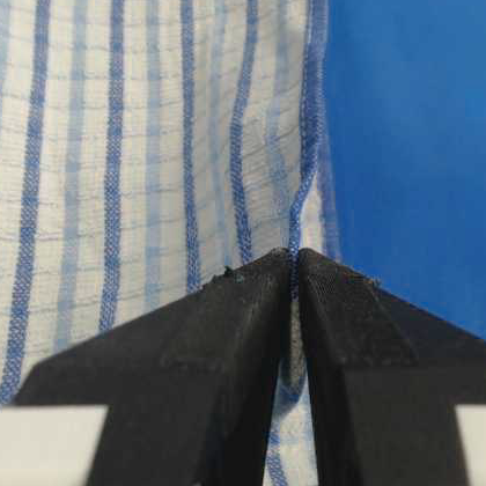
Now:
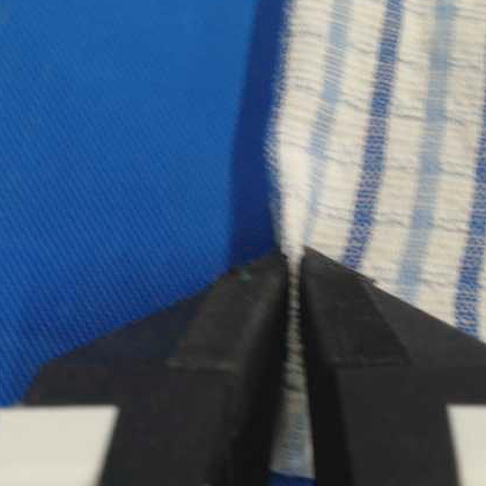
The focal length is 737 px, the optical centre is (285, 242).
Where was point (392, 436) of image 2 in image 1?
on the gripper
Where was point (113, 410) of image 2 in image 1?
on the gripper
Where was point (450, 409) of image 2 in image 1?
on the gripper
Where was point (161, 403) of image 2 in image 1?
on the gripper
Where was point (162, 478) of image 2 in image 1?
on the gripper
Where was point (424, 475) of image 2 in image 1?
on the gripper
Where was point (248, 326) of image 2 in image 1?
on the gripper
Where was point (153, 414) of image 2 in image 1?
on the gripper
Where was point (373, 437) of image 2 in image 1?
on the gripper
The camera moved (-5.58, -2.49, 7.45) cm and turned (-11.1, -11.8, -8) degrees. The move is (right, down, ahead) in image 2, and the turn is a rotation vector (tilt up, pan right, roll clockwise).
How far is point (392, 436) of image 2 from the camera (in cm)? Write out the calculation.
Match in image 1: it moves with the camera, so can't triangulate
Estimated depth ~ 7.7 cm
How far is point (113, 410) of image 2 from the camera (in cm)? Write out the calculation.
Match in image 1: it moves with the camera, so can't triangulate
Estimated depth ~ 8.0 cm
